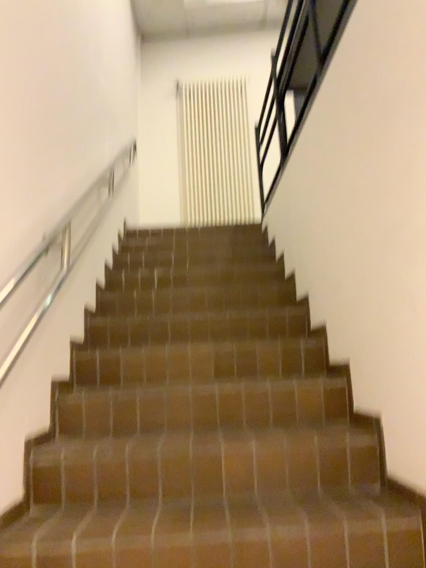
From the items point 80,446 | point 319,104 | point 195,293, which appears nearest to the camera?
point 80,446

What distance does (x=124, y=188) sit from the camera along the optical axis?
173 inches

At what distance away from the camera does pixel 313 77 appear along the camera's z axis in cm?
269

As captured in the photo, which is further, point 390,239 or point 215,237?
point 215,237

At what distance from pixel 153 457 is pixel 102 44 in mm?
2913

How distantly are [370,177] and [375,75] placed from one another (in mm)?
317

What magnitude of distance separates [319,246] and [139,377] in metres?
1.03

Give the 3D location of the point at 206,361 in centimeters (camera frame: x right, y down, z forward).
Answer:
(-3, 40, 226)

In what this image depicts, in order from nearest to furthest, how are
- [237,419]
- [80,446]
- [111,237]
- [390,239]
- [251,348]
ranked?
[390,239], [80,446], [237,419], [251,348], [111,237]

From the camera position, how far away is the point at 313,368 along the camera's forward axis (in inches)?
88.5

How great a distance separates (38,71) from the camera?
72.7 inches

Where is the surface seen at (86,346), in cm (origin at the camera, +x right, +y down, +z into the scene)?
(-64, 35, 242)

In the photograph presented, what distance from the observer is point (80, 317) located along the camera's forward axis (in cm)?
245

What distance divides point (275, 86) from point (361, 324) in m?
1.83

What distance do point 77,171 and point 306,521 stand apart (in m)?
1.94

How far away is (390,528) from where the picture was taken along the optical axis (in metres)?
1.40

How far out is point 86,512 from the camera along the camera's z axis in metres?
1.54

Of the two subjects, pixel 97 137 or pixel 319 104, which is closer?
pixel 319 104

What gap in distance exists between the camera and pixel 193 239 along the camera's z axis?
437 cm

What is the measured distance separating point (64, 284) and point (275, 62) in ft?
6.00

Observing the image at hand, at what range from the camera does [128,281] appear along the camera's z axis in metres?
3.38

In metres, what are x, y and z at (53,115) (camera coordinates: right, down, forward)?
(-0.69, -0.70, 2.06)

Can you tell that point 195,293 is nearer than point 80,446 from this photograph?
No
